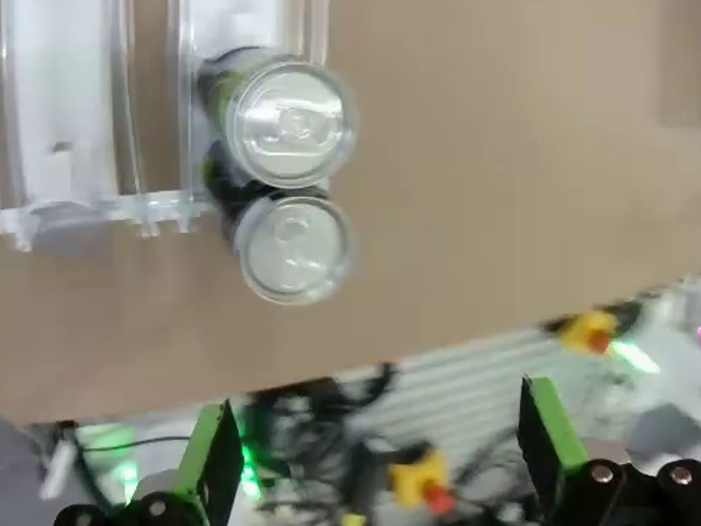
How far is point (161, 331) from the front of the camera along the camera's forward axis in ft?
1.276

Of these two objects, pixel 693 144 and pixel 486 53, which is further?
pixel 693 144

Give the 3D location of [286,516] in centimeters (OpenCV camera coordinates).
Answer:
(-9.3, 36.9, 69.5)

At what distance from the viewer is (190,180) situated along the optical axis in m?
0.345

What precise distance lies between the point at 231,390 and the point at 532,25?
0.412 metres

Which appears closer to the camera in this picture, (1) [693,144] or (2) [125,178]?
(2) [125,178]

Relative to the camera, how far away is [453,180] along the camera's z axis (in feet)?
1.422

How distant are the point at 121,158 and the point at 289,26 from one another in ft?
0.474

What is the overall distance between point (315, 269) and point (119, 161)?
0.563 feet

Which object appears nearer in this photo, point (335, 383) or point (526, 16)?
point (526, 16)

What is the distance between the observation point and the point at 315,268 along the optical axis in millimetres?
243

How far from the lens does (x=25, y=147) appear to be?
0.945 feet

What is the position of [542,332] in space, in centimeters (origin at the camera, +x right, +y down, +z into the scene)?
(30.0, 11.1, 77.6)

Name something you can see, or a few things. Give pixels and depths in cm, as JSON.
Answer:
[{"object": "dispenser", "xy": [53, 75], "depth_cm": 27.8}]

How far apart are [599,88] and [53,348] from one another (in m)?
0.546

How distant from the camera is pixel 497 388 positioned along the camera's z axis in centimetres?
79.0

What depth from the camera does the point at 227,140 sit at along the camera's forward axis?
0.207m

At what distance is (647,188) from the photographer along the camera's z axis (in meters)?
0.544
